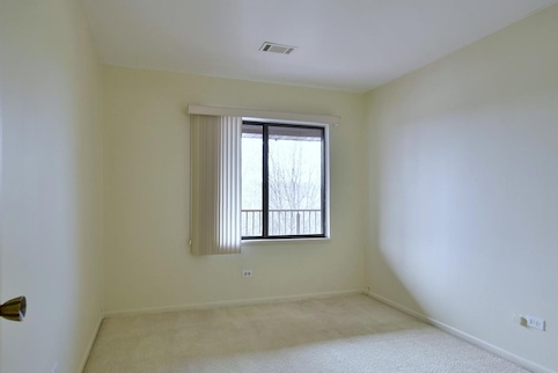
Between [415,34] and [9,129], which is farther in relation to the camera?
[415,34]

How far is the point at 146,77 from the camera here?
156 inches

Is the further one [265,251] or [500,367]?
[265,251]

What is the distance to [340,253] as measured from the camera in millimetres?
4721

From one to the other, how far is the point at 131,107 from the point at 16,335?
9.88 feet

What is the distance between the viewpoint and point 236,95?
14.1 ft

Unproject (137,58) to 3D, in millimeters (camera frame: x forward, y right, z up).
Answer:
(3683, -1507, 1352)

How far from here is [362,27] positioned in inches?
120

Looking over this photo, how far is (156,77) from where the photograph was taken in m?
4.00

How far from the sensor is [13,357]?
4.22 feet

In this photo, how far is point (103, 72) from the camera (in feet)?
12.5

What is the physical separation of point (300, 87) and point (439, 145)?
192 centimetres

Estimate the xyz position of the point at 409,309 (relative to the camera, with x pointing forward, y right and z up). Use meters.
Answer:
(3.99, 1.53, -1.46)

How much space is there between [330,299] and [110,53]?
3864mm

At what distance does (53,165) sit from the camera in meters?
1.93

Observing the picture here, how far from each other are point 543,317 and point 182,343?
2999 mm

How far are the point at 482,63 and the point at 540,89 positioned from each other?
65 cm

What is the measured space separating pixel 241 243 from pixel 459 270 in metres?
2.38

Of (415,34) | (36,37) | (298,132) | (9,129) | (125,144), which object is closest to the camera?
(9,129)

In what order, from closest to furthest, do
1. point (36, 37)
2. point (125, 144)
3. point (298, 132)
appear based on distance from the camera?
point (36, 37) < point (125, 144) < point (298, 132)

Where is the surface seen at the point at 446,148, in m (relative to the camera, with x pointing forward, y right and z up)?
(3.57, 1.73, 0.38)

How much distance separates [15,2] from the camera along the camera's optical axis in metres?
1.39

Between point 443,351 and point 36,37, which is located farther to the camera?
point 443,351
